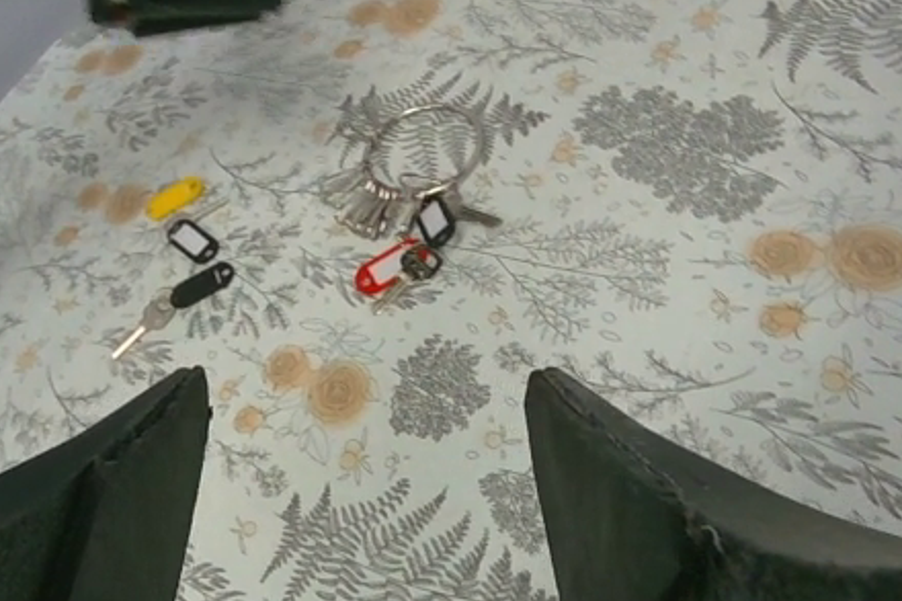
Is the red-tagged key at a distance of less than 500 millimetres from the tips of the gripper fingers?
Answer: yes
